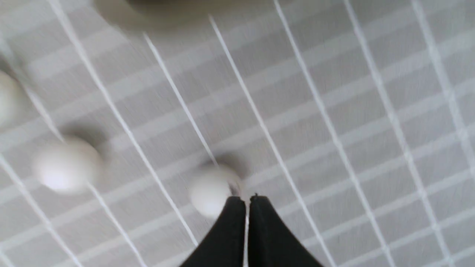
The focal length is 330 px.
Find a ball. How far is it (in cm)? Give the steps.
Position in the image: (68, 163)
Endpoints: (47, 145), (88, 186)
Apparent size = √((88 - 47)² + (186 - 145)²) = 58 px
Physical size ≈ 3.8 cm
Depth = focal length · physical size / apparent size = 330 · 3.8 / 58 = 21.6 cm
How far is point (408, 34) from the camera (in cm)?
24.9
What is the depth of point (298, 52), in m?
0.246
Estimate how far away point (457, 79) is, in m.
0.258
